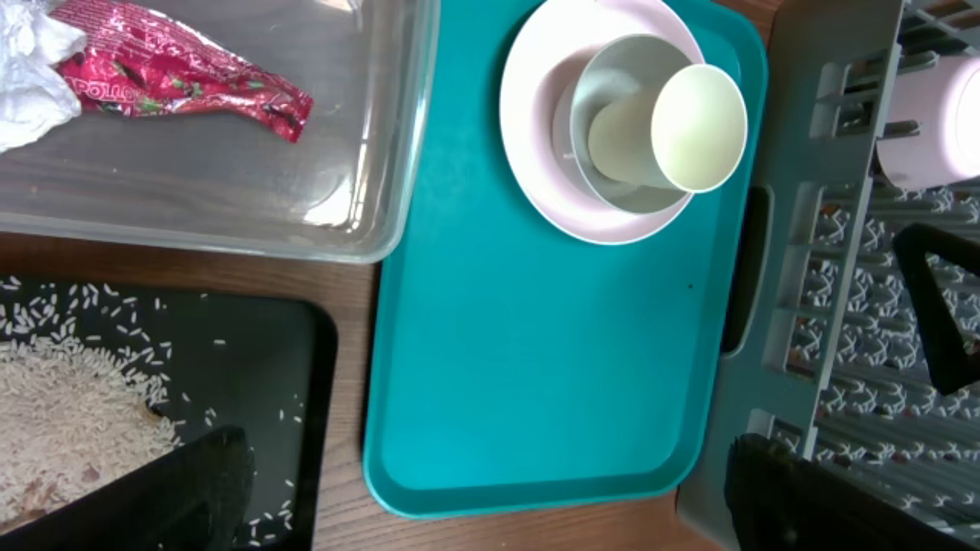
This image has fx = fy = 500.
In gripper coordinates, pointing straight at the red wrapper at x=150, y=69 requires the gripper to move up.
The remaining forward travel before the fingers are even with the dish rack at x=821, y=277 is 0.27 metres.
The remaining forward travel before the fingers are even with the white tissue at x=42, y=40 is 0.16 metres.
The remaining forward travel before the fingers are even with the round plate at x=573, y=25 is 0.33 metres.
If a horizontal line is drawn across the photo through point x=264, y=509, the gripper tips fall above it.
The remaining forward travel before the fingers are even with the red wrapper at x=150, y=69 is 0.20 metres.
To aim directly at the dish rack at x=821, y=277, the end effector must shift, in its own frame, down.
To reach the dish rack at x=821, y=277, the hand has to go right.
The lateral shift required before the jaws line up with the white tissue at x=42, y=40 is 0.19 metres to the left.
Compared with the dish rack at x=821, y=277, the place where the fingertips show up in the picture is lower.
